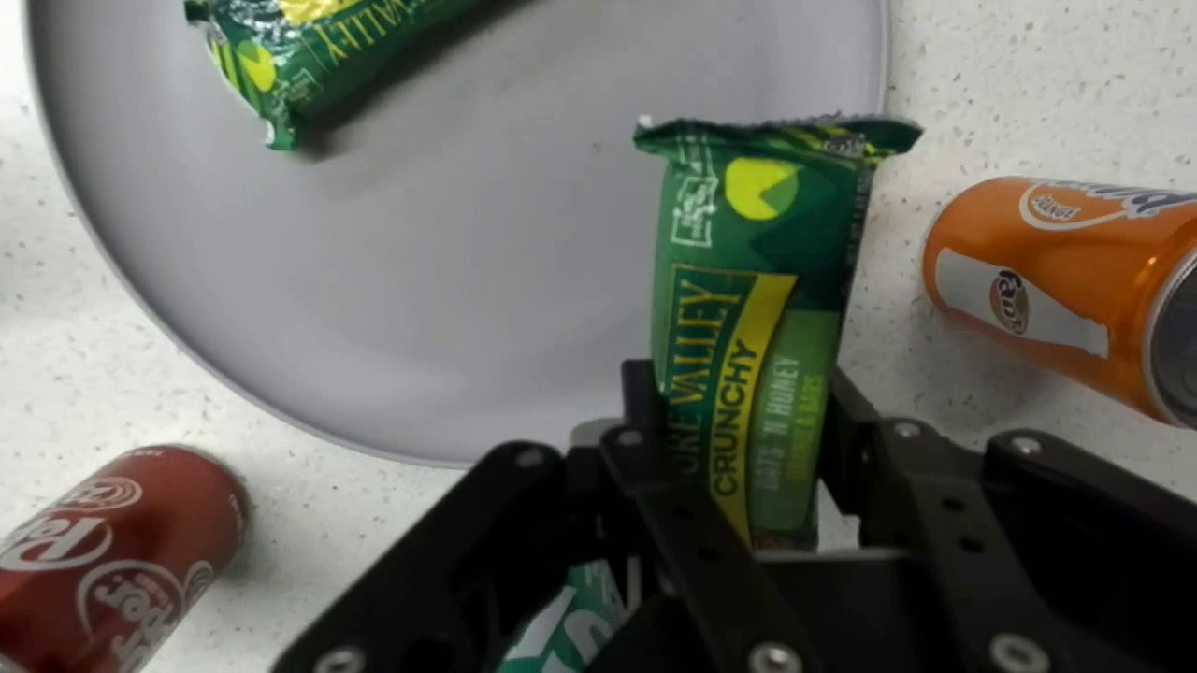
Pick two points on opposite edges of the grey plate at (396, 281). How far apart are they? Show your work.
True size ≈ 14.5 cm
Edges: (456, 45), (456, 463)
Size in the image = 463 − 45 = 418 px
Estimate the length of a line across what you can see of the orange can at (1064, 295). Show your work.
True size ≈ 5.7 cm
Edges: (1057, 370), (1075, 181)
Size in the image = √((1075 − 1057)² + (370 − 181)²) = 190 px
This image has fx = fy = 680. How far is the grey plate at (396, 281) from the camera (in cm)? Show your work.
Depth = focal length × true size / size in the image = 680 × 14.5 / 418 = 23.6 cm
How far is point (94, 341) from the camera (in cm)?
24.6
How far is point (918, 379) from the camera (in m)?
0.268
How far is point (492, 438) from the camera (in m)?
0.252
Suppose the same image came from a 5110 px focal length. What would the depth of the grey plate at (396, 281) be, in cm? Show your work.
Depth = focal length × true size / size in the image = 5110 × 14.5 / 418 = 177.3 cm
